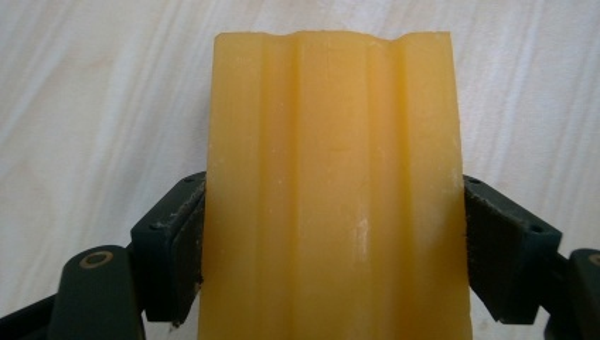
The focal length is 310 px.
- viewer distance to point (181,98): 0.125 metres.
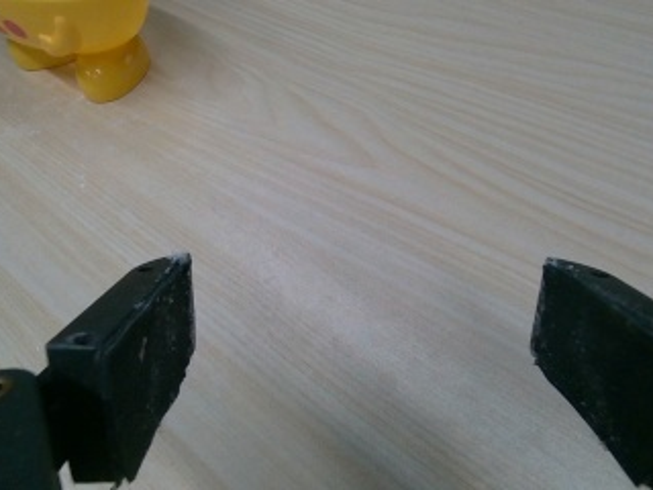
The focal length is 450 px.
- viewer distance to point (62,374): 0.062 metres.
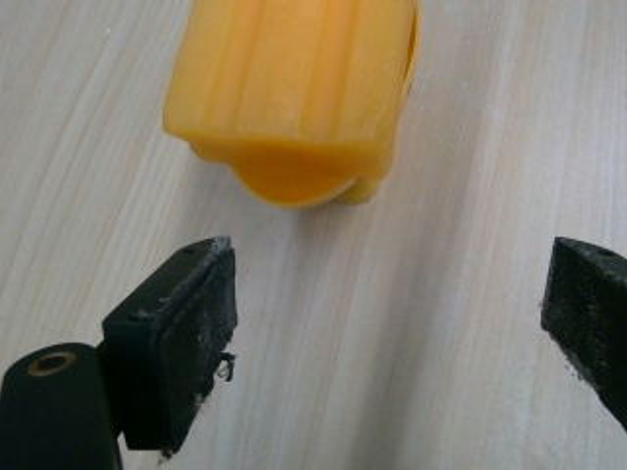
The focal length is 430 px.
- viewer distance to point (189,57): 0.136 metres.
